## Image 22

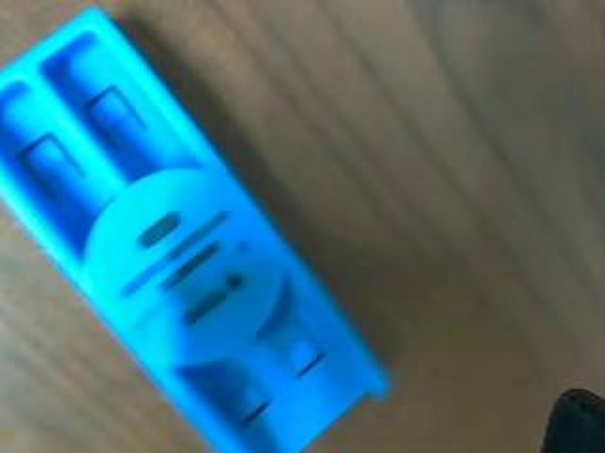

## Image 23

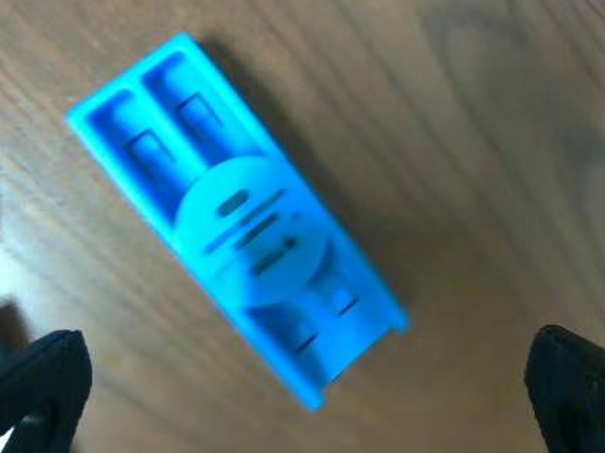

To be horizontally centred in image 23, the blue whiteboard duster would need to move right.
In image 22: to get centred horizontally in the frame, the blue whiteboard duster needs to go right.
